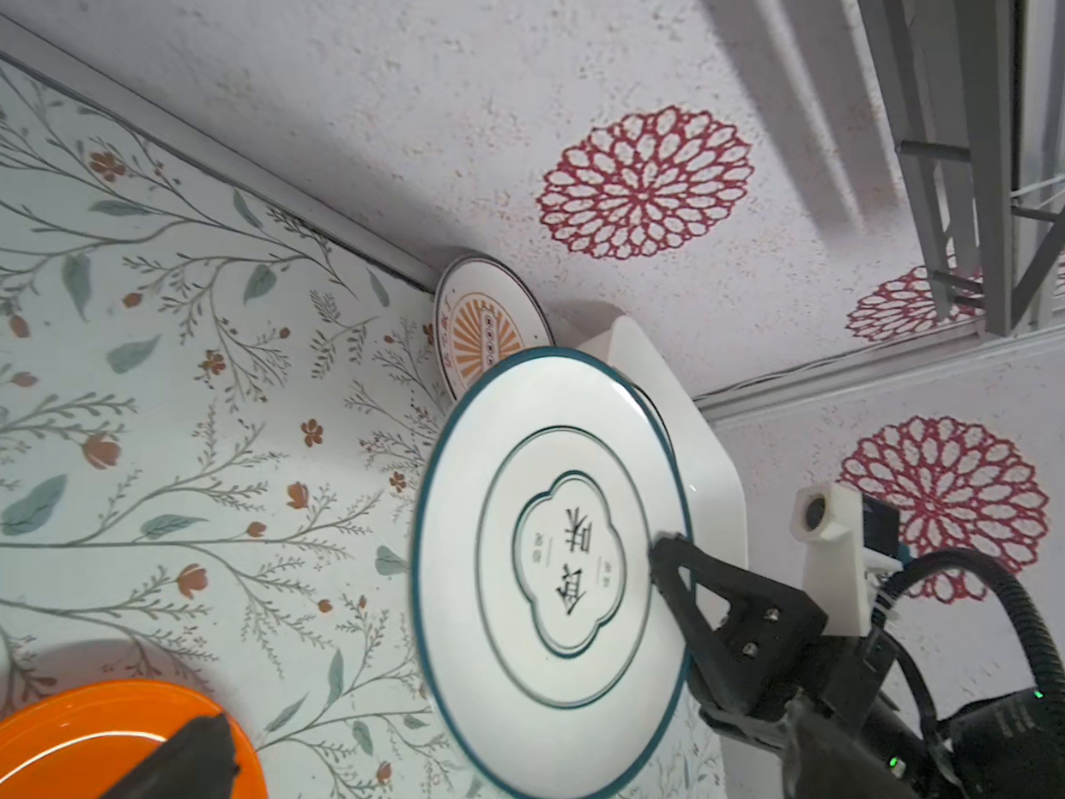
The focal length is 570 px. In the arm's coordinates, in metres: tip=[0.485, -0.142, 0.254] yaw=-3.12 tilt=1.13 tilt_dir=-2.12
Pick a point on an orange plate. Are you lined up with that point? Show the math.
Orange plate: pixel (25, 778)
Where the gripper would land if lowered vertically: (67, 709)
Error right in the image ≈ -0.006 m
Error up in the image ≈ -0.023 m
Image right, in the arm's axes = (cos(yaw), sin(yaw)) = (cos(-3.12), sin(-3.12)) = (-1.000, -0.022)
Image up, in the arm's axes = (-sin(yaw), cos(yaw)) = (0.022, -1.000)
Move = error right * image right + error up * image up = -0.006 * (-1.000, -0.022) + (-0.023) * (0.022, -1.000) = (0.005, 0.023) m
New position = tip + move = (0.485, -0.142) + (0.005, 0.023) = (0.490, -0.119) m
Length of the move = sqrt(0.005^2 + 0.023^2) = 0.024 m
Lined up (within 0.02 m)? 0.024 >= 0.02, so no
